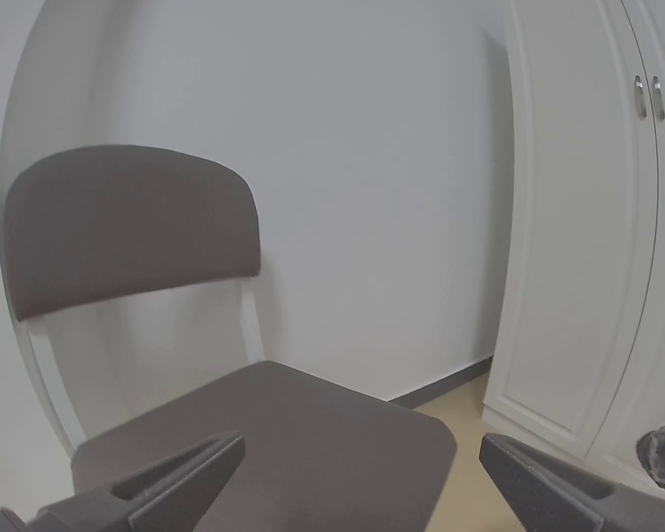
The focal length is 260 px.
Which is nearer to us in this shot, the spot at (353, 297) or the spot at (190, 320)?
The closer one is the spot at (190, 320).
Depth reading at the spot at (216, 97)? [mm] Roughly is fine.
I'd estimate 513 mm.
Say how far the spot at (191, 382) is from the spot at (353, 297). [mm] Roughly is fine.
Somewhere around 472 mm.
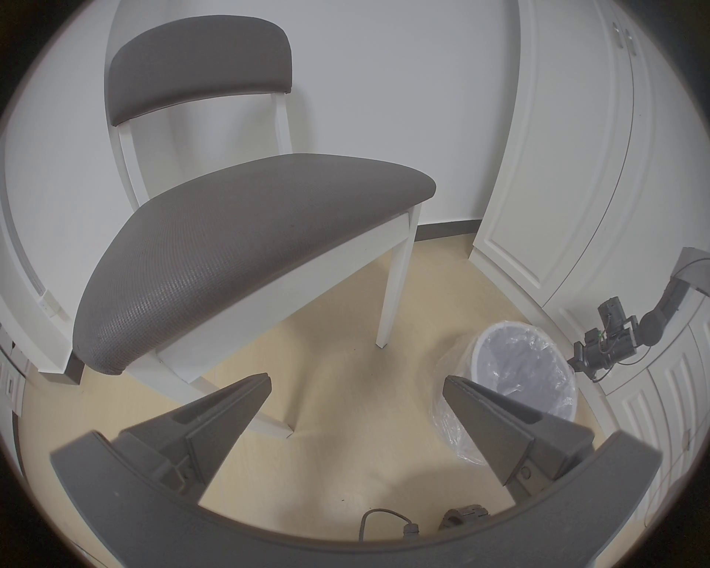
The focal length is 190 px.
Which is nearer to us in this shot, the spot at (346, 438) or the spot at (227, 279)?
The closer one is the spot at (227, 279).
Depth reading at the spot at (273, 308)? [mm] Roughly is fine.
I'd estimate 145 mm.
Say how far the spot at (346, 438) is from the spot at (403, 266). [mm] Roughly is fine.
Somewhere around 388 mm.
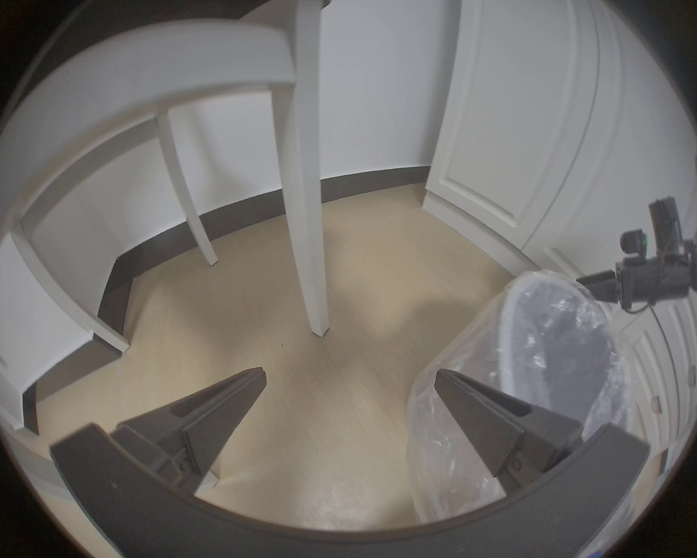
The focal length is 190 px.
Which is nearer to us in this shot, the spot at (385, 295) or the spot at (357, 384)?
The closer one is the spot at (357, 384).
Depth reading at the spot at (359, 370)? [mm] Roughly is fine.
I'd estimate 307 mm.
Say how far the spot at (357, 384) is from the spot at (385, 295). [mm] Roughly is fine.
Somewhere around 202 mm.
